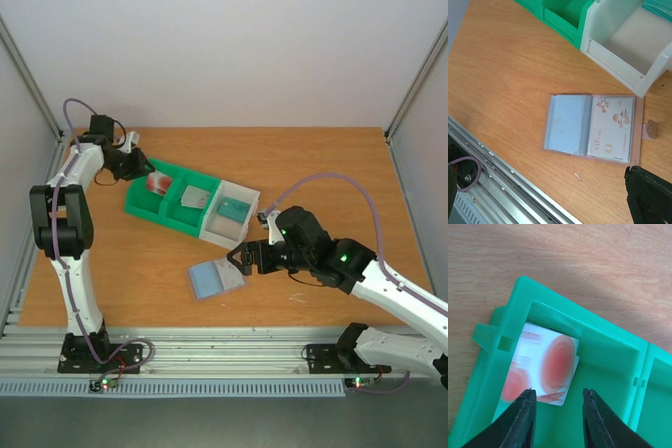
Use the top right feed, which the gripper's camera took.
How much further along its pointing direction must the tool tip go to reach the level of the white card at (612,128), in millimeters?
158 mm.

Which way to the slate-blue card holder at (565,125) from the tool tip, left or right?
Right.

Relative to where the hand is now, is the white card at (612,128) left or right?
Right.

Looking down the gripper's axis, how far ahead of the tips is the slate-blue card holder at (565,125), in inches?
7.5 in.

